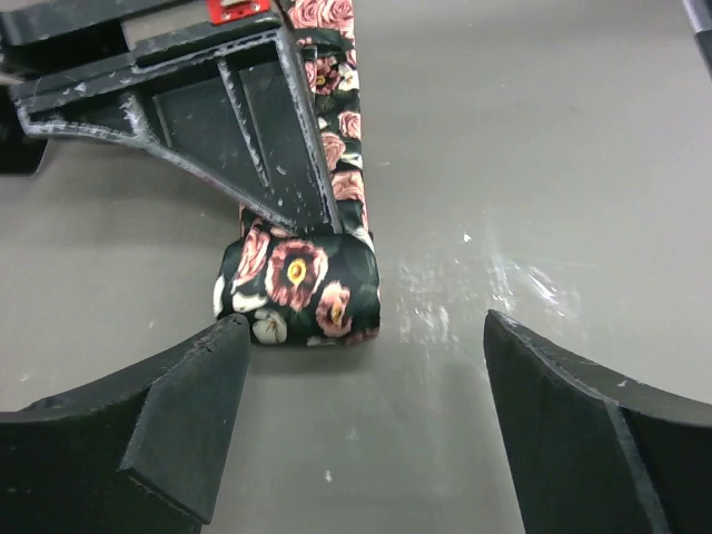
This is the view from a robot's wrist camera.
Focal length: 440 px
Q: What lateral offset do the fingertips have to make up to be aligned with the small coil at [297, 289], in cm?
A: Just about 2.2 cm to the left.
